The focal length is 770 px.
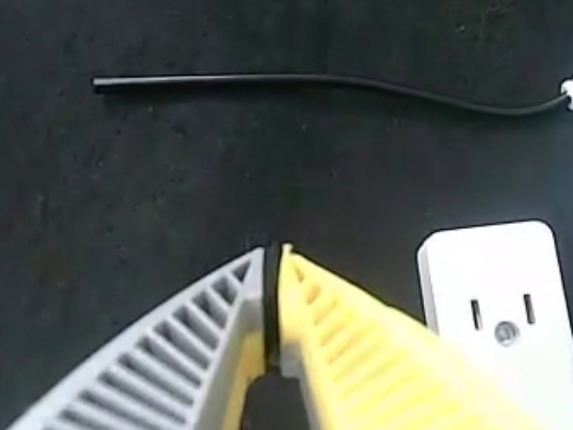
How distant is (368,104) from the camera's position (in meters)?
0.20

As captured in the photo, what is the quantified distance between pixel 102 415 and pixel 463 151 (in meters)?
0.13

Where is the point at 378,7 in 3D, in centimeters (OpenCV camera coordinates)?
(2.6, -5.9, 21.4)

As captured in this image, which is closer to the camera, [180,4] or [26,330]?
[26,330]

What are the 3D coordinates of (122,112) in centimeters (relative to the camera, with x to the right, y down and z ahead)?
(-4.4, -2.7, 20.6)

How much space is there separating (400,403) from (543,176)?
4.67 inches

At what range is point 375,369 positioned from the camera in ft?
0.34

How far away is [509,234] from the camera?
17.3 cm

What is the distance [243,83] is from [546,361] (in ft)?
0.34

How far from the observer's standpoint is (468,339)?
0.549ft

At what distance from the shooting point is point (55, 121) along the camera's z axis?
0.21m

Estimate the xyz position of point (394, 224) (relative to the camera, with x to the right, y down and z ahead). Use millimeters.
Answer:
(27, 2, 196)

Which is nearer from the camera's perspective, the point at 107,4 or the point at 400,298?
the point at 400,298

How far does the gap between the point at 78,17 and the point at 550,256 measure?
0.14m

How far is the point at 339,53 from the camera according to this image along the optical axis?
21.0 centimetres

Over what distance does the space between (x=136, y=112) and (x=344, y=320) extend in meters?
0.11

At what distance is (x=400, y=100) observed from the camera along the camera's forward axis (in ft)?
0.67

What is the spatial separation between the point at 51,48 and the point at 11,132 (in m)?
0.03

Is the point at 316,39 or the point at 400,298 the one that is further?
the point at 316,39

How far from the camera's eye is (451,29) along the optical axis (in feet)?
0.69

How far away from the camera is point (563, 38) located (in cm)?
21.0
